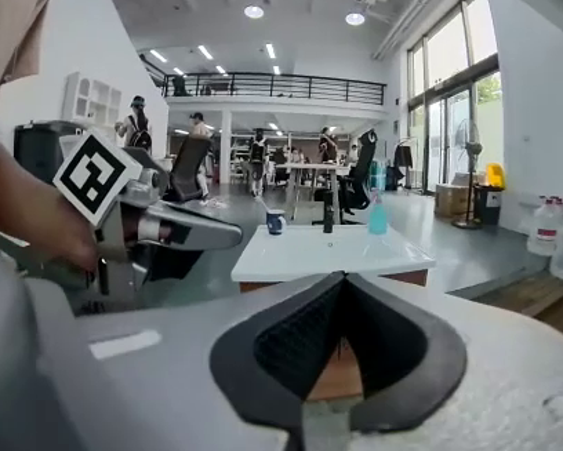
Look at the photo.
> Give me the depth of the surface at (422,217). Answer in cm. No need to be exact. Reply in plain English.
The camera is 261 centimeters from the surface at (422,217).
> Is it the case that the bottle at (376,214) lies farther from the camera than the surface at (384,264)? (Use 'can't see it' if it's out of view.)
yes
